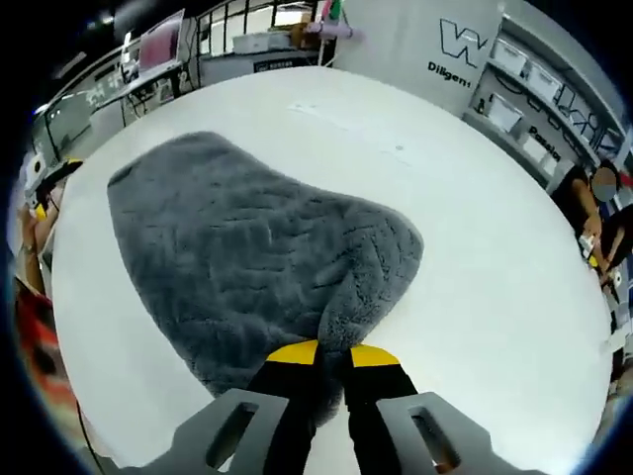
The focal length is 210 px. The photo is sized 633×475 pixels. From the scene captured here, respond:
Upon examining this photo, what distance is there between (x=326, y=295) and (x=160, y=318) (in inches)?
4.79

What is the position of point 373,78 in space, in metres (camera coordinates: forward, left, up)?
(1.897, -0.547, 2.058)

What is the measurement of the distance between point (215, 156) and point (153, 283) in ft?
0.512

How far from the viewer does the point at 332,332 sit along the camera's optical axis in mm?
97

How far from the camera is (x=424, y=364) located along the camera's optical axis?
13.9 cm

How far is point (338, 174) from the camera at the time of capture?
0.796 feet

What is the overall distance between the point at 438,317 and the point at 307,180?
0.197 meters

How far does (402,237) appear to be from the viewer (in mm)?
128

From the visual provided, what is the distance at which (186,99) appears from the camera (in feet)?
1.322

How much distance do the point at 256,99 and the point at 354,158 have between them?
1.058 ft

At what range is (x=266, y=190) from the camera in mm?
175

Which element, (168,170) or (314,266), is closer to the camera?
(314,266)

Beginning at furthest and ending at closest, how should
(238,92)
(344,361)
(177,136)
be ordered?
(238,92), (177,136), (344,361)

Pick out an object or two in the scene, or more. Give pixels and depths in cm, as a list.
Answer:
- grey towel (259,265): 13.5 cm
- white worktop (475,247): 21.5 cm

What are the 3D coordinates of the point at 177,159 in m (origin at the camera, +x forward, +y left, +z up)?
(0.190, 0.185, 0.107)

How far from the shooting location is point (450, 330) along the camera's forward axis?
157 mm

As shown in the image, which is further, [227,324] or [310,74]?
[310,74]

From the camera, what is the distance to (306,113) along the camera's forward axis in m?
0.344
